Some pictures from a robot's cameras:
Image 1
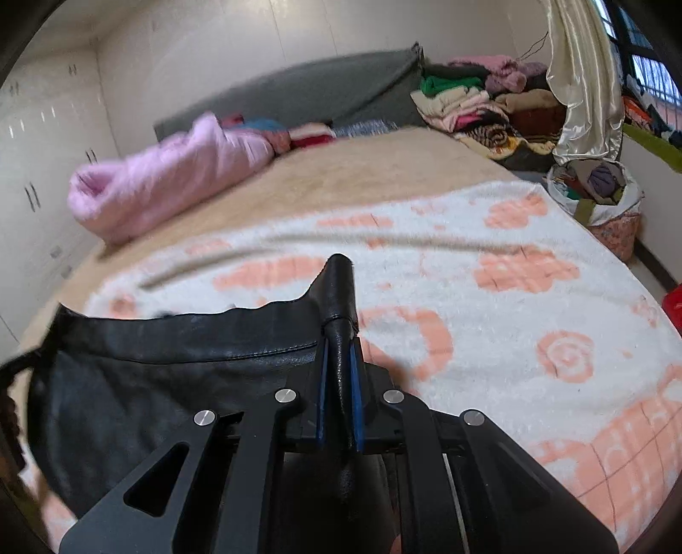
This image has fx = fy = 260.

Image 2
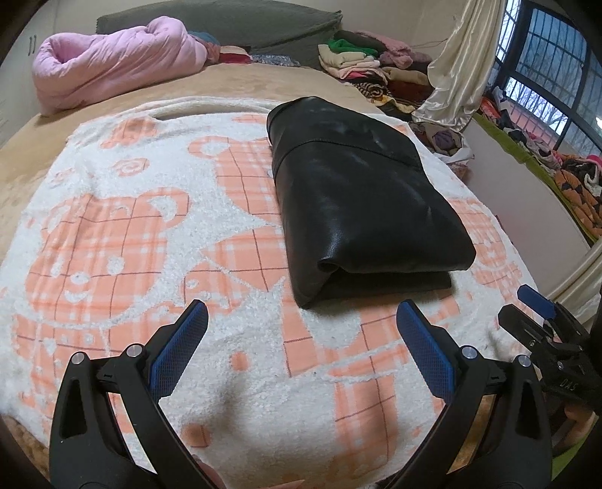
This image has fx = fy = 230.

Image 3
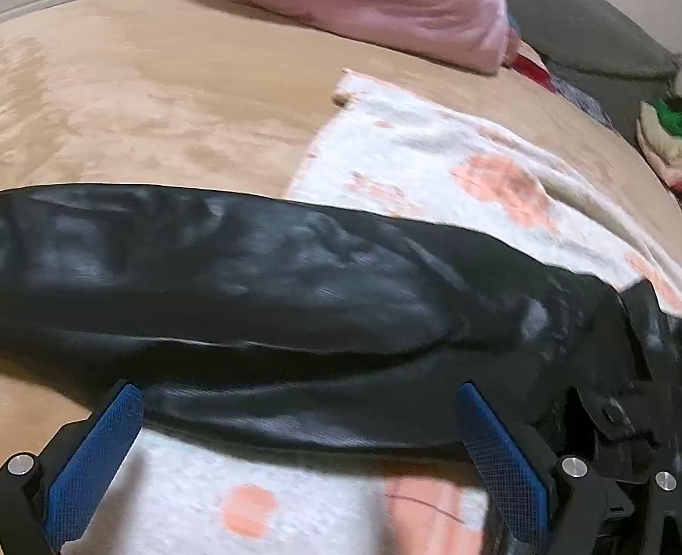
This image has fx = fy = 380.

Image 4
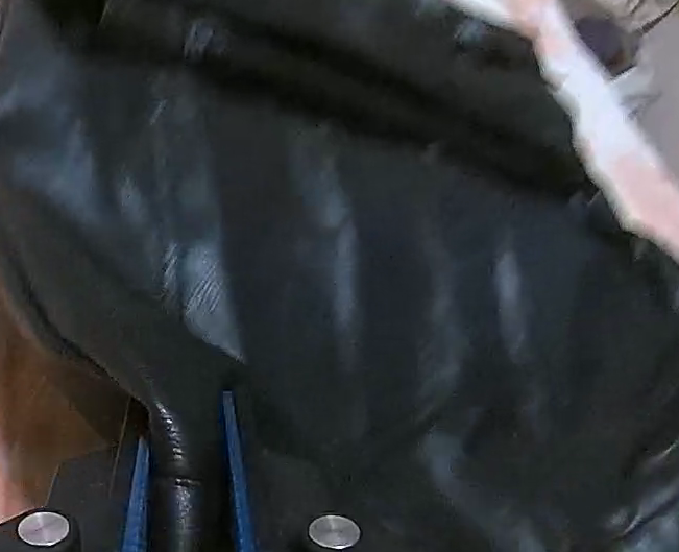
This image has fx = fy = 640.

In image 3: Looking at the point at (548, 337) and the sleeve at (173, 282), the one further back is the point at (548, 337).
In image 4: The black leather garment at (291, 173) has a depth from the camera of 27.1 cm.
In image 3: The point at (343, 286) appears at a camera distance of 20.3 cm.
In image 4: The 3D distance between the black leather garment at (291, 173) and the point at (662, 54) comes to 217.1 cm.
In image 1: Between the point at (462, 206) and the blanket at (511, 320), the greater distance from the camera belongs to the point at (462, 206).
